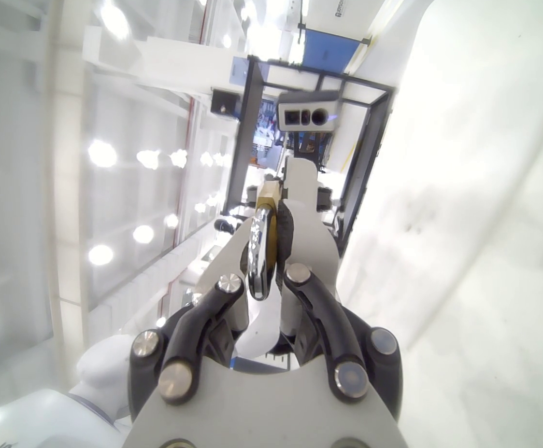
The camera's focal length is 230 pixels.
The z-distance from the camera to point <262, 35> is 4.28 meters.
Point <178, 184> is at a depth of 4.64 meters.
Of the silver shackle at pixel <261, 254> and point <138, 260>, the shallower in depth is the silver shackle at pixel <261, 254>.
Point <71, 269> is at a depth of 2.74 meters.
From the lens, point <429, 29> is about 0.36 meters away.
In this photo, of point <41, 104> and point <220, 25>, the more distant one is point <220, 25>.
